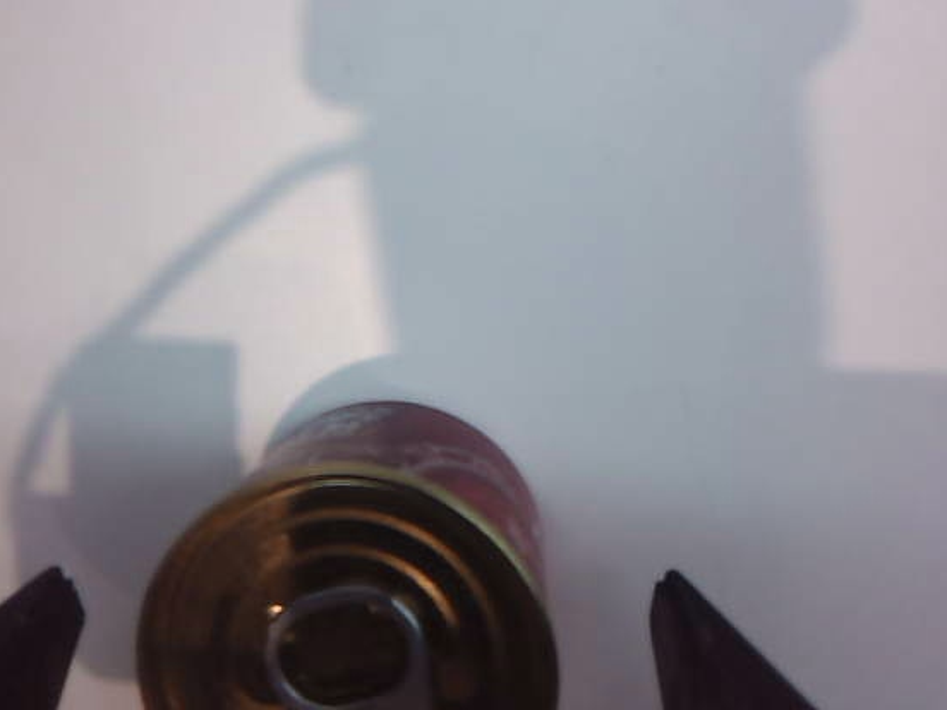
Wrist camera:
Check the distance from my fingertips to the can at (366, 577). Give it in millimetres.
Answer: 3 millimetres
